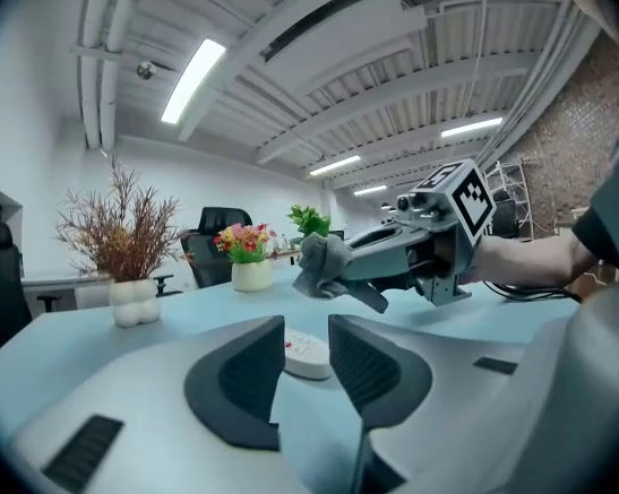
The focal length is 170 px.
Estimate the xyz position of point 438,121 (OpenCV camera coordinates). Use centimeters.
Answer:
(313.4, -293.2, 288.9)

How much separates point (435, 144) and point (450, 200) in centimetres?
573.1

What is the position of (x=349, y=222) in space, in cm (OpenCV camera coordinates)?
(140.8, -87.4, 593.5)

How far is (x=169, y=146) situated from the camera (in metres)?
2.164

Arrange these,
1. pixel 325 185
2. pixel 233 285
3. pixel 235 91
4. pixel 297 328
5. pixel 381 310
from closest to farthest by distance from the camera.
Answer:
1. pixel 381 310
2. pixel 297 328
3. pixel 233 285
4. pixel 235 91
5. pixel 325 185

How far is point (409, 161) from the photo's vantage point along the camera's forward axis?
4.444 m

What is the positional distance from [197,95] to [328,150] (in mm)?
3458

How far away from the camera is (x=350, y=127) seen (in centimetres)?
318.3

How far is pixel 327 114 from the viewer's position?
2.565 m

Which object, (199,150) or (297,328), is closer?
(297,328)

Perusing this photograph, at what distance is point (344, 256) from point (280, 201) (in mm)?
4432

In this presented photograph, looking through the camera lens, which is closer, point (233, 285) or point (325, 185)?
point (233, 285)

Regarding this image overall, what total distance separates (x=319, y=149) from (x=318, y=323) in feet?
15.427

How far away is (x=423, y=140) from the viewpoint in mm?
3249

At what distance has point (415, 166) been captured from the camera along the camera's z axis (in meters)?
4.432

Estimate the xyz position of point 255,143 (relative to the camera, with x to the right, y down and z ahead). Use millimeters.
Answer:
(-1243, -2352, 3369)

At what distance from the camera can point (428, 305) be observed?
0.791 ft

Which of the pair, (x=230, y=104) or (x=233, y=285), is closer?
(x=233, y=285)

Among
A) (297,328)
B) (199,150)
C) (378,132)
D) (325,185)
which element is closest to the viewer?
(297,328)

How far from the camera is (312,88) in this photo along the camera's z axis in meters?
1.808

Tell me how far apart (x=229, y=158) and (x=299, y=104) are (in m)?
1.828

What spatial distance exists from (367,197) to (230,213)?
5.622 m

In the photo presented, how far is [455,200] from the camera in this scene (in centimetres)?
12.0
